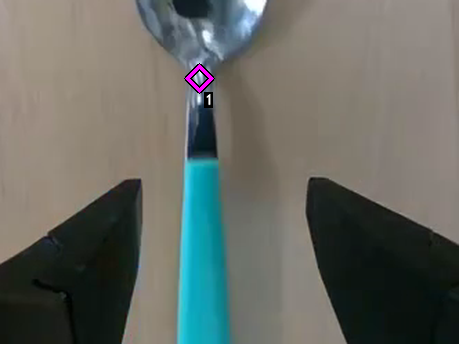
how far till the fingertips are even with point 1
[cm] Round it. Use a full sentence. Looking down the gripper's axis, the fingertips are behind point 1 by 4 cm.
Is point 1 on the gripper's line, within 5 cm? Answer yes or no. yes
